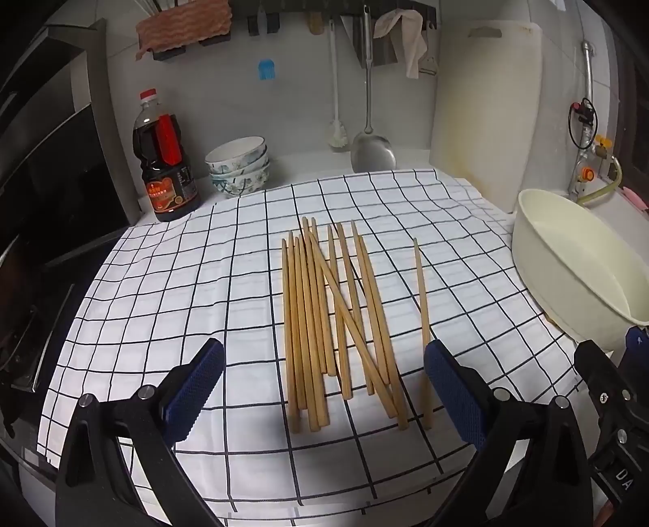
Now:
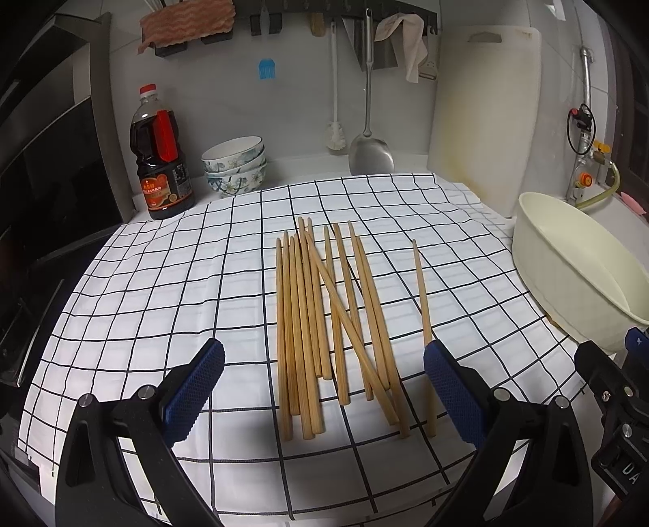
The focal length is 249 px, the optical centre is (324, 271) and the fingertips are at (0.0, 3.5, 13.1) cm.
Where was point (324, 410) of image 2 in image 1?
[329, 404]
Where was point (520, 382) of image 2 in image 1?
[514, 379]
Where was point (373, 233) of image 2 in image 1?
[375, 232]
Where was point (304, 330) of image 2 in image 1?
[310, 329]
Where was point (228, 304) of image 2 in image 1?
[238, 306]
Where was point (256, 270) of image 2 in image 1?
[263, 271]
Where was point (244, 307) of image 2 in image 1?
[253, 308]
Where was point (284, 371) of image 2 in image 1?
[292, 368]
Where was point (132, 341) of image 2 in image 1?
[147, 343]
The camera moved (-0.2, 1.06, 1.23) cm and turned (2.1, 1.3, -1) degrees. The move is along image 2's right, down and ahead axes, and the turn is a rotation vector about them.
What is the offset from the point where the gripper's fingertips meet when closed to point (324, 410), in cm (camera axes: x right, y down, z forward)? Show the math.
Match in image 1: (329, 404)
Lens distortion: too large to triangulate
Estimated depth ≈ 15.3 cm
Right of the camera ≈ 0.0 cm
Down from the camera ≈ 9.6 cm
From the fingertips = (right, down, depth) - fingertips = (0.0, 9.6, 15.3) - (0.0, 3.5, 13.1) = (0.0, 6.1, 2.2) cm
Between the fingers? no
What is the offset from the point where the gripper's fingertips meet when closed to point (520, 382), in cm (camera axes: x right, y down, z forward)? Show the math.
Match in image 1: (514, 379)
Lens distortion: too large to triangulate
Estimated depth ≈ 14.6 cm
Right of the camera ≈ 16.6 cm
Down from the camera ≈ 9.5 cm
From the fingertips = (right, down, depth) - fingertips = (16.6, 9.5, 14.6) - (0.0, 3.5, 13.1) = (16.6, 6.0, 1.5) cm
Between the fingers? no
